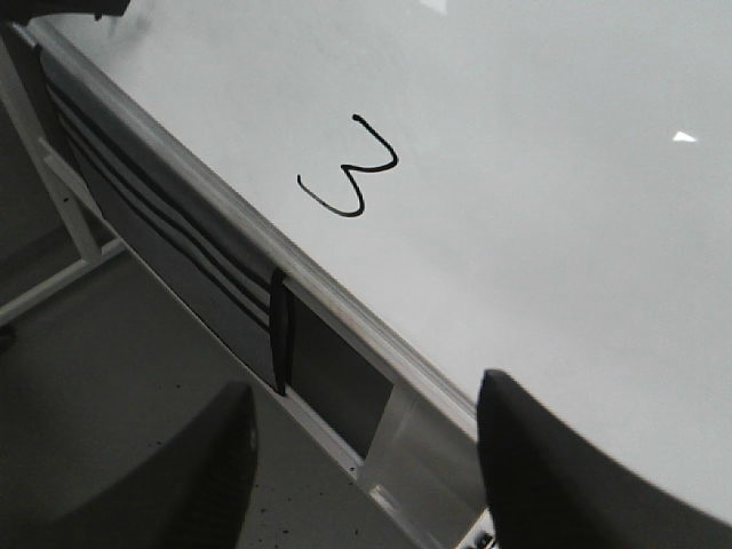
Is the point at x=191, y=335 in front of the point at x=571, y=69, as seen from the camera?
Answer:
No.
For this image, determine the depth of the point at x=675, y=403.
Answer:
Roughly 10 in.
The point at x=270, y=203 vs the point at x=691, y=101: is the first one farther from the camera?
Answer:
Yes.
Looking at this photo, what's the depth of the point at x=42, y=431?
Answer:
Roughly 42 in.
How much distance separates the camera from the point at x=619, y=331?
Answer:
Roughly 11 in.
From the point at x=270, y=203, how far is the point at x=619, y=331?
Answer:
Roughly 9 in.
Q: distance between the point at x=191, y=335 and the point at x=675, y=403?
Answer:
Roughly 43 in.
